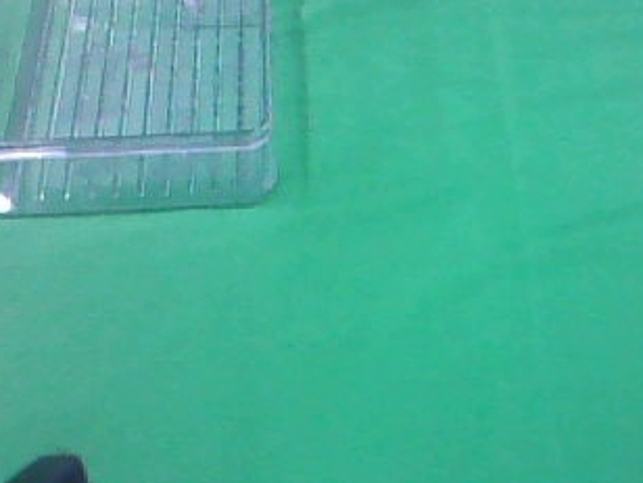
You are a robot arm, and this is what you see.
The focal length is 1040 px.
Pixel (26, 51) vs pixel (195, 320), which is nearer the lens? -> pixel (195, 320)
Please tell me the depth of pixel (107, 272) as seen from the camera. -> around 0.439 m
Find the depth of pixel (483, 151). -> around 0.474 m
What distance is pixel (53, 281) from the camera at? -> around 0.436 m
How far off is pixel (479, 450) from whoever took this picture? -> around 0.383 m
